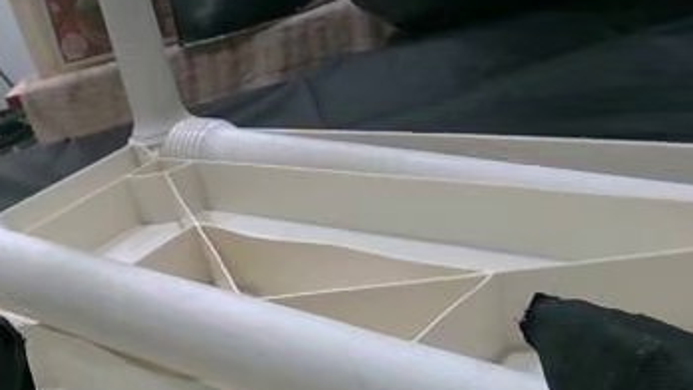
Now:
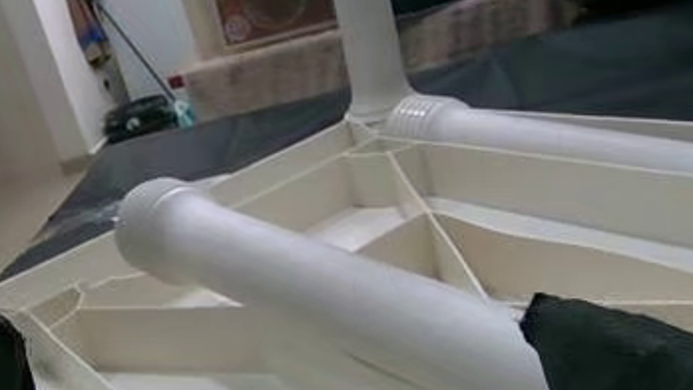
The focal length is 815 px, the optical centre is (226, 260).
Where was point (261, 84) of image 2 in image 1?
[100, 101]
